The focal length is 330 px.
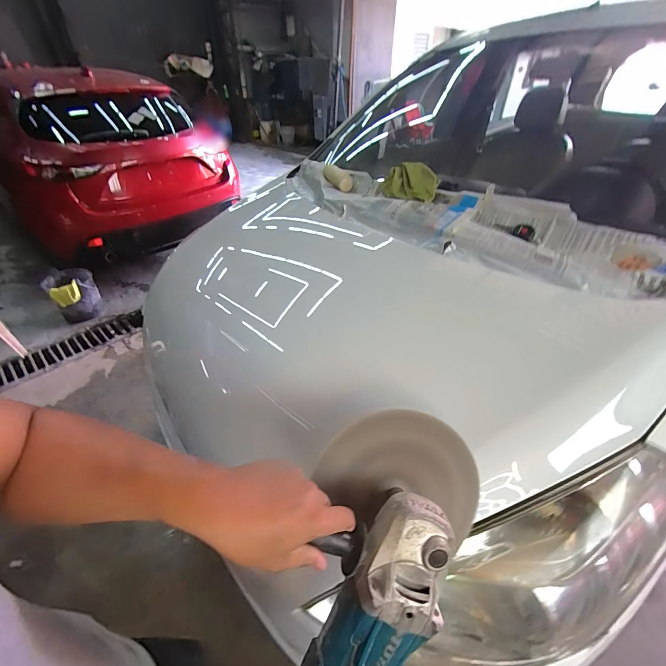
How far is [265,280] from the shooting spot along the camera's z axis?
1.86 metres

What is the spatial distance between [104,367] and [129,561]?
128.5 cm

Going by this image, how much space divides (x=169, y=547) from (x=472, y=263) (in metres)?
1.52

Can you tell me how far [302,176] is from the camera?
55.36 inches

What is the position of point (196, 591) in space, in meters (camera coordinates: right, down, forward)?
(-0.517, 0.976, 1.233)

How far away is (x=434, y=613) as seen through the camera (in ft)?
1.06

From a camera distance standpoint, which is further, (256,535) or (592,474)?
(592,474)

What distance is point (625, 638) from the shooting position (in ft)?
3.53

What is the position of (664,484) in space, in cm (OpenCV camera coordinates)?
(51.0, 23.3, 50.3)

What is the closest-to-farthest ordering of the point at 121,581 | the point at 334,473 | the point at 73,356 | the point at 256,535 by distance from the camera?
the point at 256,535 → the point at 334,473 → the point at 121,581 → the point at 73,356

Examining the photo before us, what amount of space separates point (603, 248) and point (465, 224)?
0.29 meters

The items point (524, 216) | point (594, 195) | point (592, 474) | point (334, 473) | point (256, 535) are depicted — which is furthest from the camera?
point (594, 195)

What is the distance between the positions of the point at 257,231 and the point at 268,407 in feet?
3.40

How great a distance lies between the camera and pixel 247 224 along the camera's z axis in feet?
6.05

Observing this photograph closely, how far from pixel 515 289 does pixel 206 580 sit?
4.852 feet

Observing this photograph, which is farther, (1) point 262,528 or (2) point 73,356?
(2) point 73,356

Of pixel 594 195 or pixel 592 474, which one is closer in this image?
pixel 592 474

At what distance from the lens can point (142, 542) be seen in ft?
4.26

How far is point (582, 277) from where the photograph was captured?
660 mm

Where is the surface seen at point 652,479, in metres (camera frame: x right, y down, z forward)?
(0.490, 0.226, 0.501)

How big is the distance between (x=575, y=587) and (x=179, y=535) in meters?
1.38

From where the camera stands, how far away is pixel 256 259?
1.94 m

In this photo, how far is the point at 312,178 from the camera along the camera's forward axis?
4.041ft
